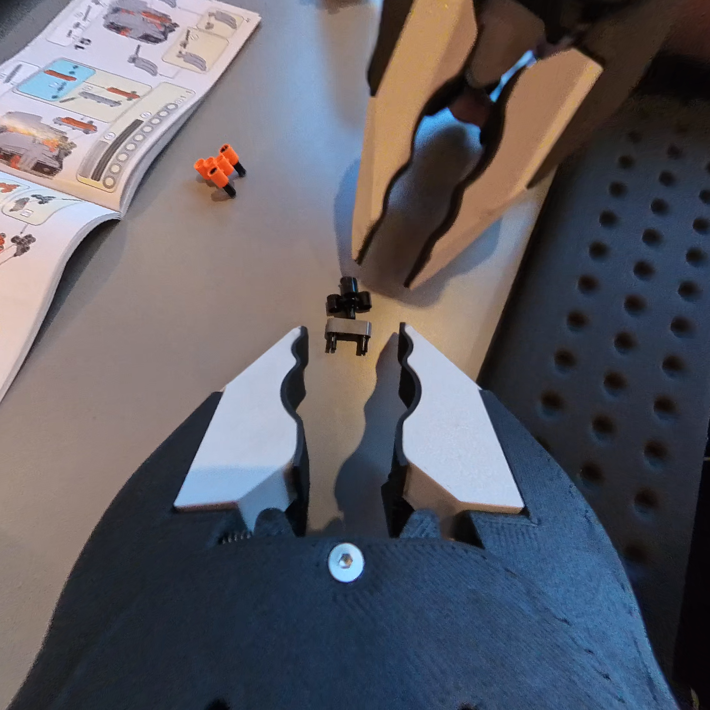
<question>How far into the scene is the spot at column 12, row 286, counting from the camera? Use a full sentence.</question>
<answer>The spot at column 12, row 286 sits 14.7 centimetres from the camera.</answer>
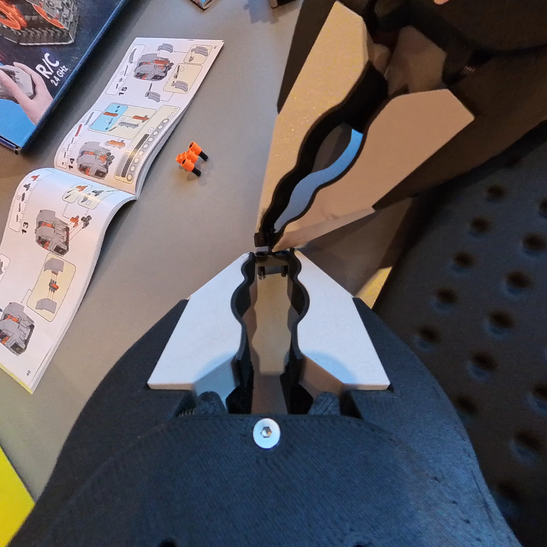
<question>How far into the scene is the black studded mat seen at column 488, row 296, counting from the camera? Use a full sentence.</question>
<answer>The black studded mat seen at column 488, row 296 sits 11.2 centimetres from the camera.</answer>
